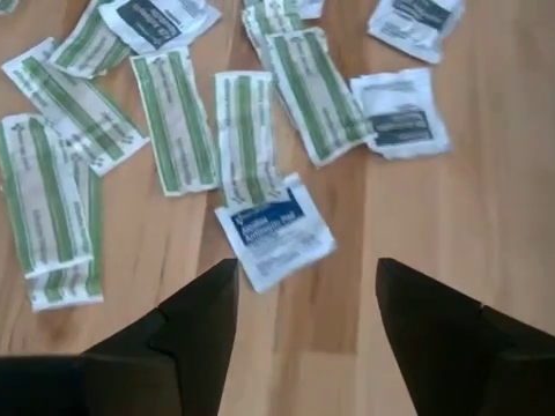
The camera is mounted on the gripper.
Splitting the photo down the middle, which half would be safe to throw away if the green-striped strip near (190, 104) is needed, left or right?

right

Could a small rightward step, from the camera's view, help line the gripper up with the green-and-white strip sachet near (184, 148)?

no

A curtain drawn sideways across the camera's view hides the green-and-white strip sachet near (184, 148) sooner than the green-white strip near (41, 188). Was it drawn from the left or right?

right

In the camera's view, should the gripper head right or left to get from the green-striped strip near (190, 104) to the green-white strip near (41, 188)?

left

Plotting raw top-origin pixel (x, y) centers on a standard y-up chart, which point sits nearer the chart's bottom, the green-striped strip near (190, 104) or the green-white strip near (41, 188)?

the green-striped strip

